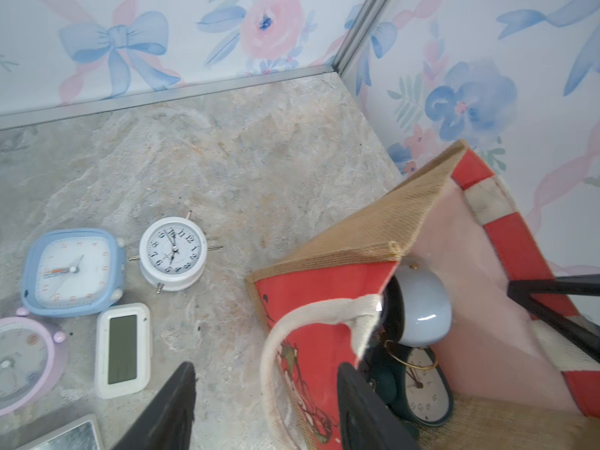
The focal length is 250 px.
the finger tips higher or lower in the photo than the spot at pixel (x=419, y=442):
higher
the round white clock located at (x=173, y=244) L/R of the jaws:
left
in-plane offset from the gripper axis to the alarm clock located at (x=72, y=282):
left 22.6 cm and down 9.2 cm
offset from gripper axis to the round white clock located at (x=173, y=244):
left 12.6 cm and down 7.4 cm
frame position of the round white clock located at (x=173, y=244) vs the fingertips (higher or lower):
higher
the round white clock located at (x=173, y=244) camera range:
32.1 cm
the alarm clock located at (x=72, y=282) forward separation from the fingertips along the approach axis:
16.7 cm
